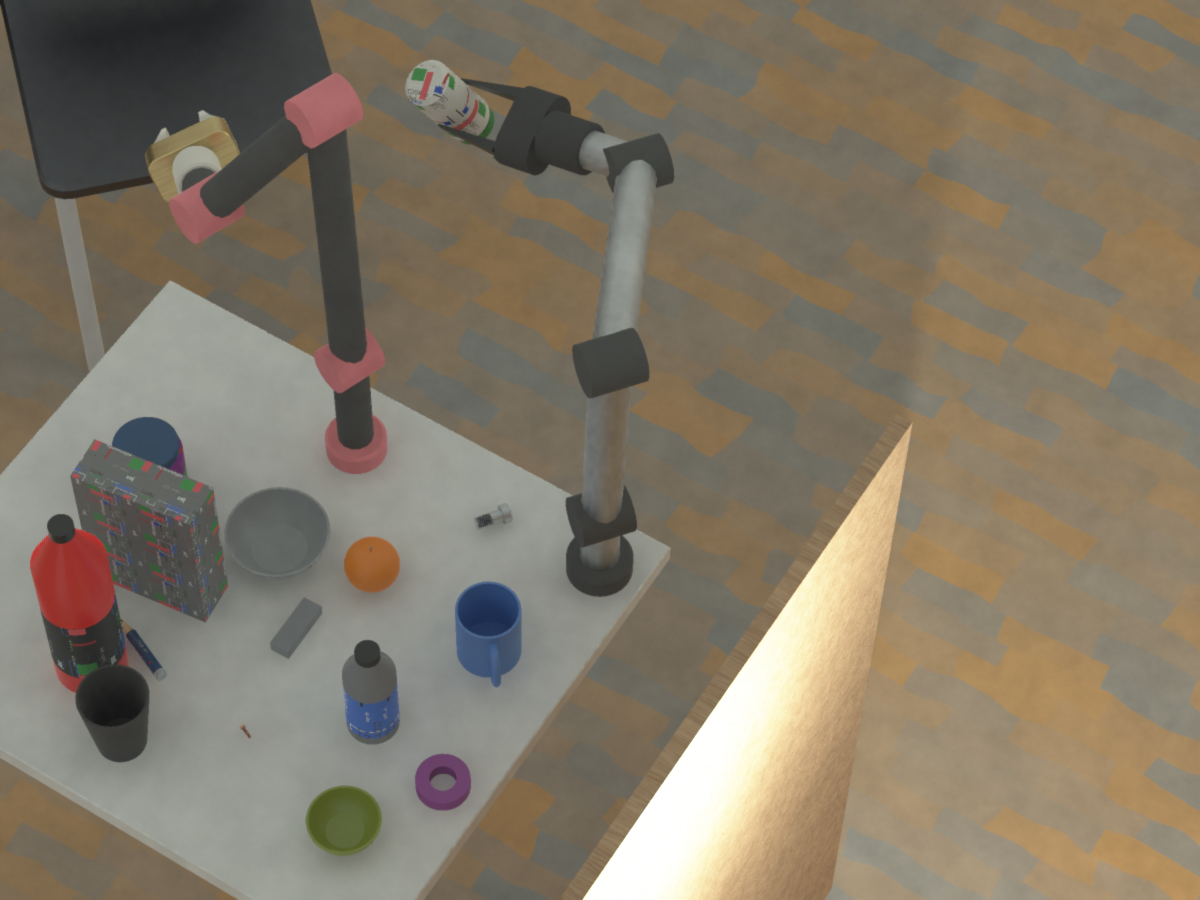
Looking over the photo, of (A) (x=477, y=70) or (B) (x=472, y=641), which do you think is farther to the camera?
(A) (x=477, y=70)

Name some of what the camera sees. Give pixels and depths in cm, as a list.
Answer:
- bottle (370, 694): 375.4 cm

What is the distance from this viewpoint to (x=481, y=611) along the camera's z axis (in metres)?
3.921

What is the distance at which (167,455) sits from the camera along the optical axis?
395.1 centimetres

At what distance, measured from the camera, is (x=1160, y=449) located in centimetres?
490.2

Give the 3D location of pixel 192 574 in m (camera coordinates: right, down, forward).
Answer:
(-0.482, 0.147, 3.852)

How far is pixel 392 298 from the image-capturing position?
503.2 cm

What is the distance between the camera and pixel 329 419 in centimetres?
410.7

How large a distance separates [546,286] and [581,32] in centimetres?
51.9

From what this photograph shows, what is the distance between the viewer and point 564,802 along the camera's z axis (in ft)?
14.950

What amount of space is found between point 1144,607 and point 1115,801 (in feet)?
1.065

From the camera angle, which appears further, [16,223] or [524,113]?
[16,223]

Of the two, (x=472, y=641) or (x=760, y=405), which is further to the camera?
(x=760, y=405)

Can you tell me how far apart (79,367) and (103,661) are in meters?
1.200

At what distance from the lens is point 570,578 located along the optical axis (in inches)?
156.22

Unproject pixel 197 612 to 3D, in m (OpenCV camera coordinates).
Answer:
(-0.485, 0.196, 3.927)

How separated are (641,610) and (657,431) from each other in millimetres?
314

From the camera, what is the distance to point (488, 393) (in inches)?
194.38
